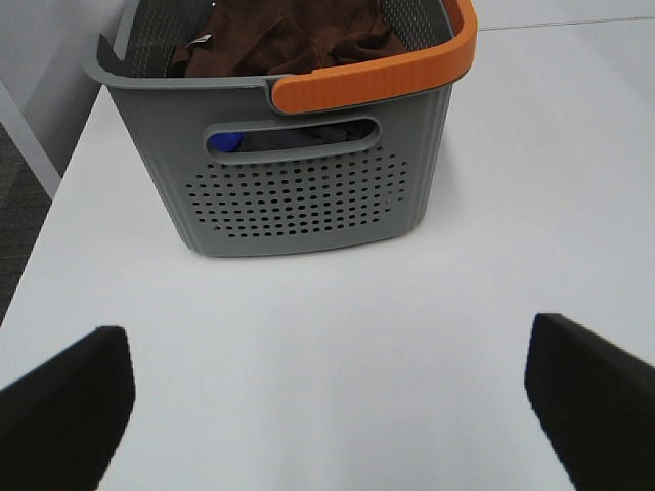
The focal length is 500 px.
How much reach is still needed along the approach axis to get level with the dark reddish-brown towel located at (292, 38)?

Roughly 41.8 cm ahead of the tips.

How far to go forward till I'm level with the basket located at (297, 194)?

About 27.0 cm, forward only.

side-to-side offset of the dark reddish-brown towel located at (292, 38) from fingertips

That's 2.6 cm left.

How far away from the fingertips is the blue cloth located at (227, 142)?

27.7 cm, roughly.

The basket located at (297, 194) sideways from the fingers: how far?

Best guess: 1.8 cm left.

